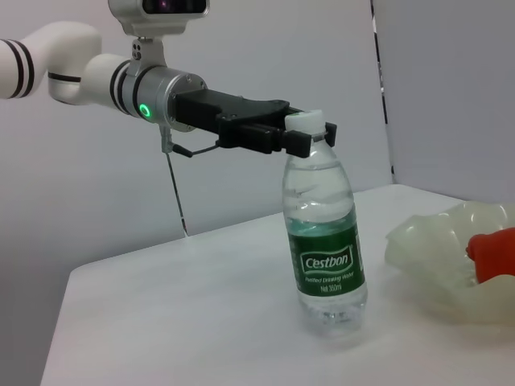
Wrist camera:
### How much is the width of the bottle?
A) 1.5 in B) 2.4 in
B)

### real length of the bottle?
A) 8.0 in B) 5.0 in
A)

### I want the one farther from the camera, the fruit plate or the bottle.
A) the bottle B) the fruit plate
B)

